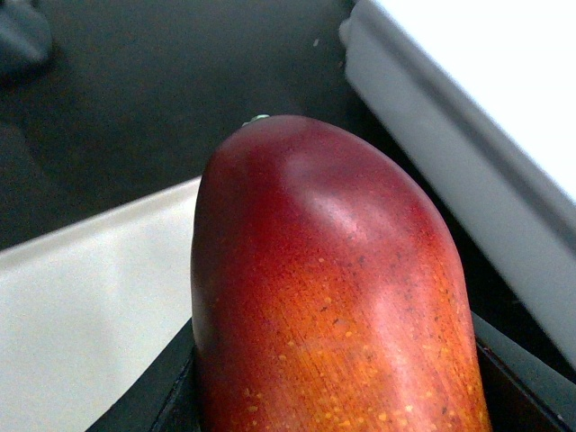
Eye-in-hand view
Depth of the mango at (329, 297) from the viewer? 6.2 cm.
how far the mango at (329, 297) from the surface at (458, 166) 15.6 cm.
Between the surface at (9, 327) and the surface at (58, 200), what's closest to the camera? The surface at (9, 327).
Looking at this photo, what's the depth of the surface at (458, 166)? 18.9 cm.
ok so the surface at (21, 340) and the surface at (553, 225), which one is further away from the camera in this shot The surface at (21, 340).
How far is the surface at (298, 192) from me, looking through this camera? 7.0 cm.
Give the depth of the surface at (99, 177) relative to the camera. 25.4 cm.
